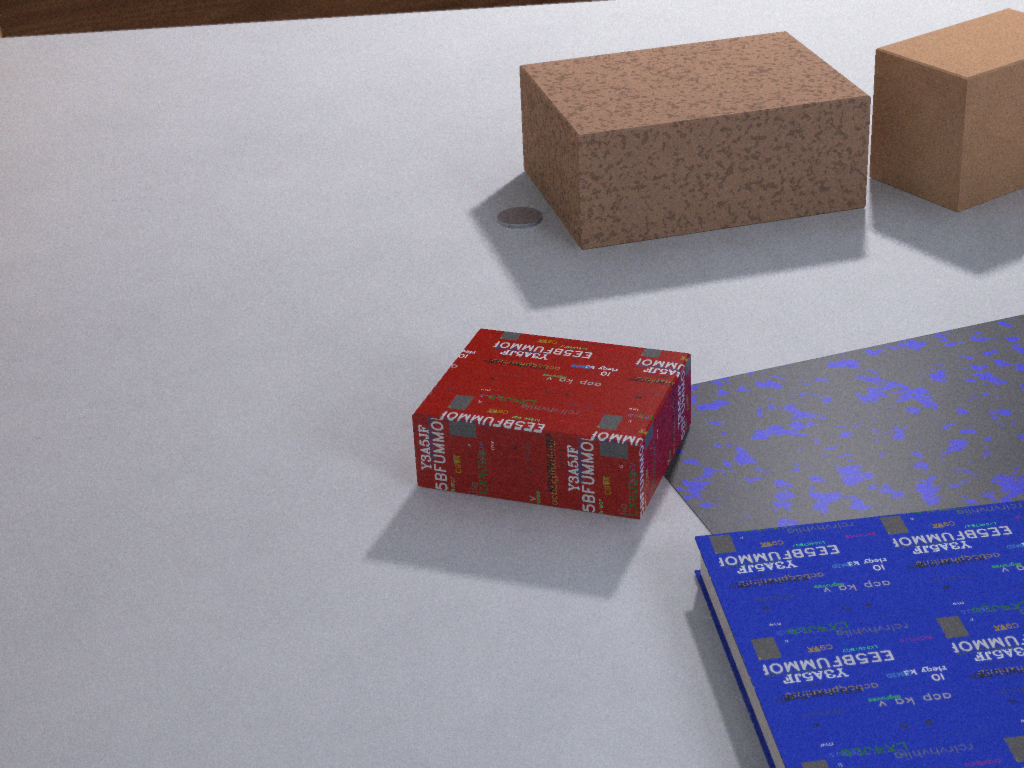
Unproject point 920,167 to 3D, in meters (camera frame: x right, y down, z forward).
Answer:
(0.189, -0.100, 0.866)

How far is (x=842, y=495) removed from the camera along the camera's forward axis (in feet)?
2.131

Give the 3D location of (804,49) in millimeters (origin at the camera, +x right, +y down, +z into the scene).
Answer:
(140, -160, 899)

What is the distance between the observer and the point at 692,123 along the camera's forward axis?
823 mm

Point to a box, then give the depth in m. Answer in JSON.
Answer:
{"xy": [554, 422], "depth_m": 0.642}

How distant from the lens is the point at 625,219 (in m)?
0.837

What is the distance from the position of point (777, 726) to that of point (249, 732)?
0.154 metres

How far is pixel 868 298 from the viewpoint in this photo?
2.572 feet

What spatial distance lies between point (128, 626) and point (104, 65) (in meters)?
0.573

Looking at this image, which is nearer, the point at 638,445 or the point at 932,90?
the point at 638,445

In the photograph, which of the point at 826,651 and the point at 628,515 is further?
the point at 628,515

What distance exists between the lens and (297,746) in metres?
0.544

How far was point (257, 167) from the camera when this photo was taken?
0.944 metres

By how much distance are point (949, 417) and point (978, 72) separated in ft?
0.685

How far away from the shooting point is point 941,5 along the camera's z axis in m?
1.126

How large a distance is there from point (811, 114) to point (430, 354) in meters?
0.214

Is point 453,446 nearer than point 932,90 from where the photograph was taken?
Yes

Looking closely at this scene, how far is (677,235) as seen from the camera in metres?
0.848
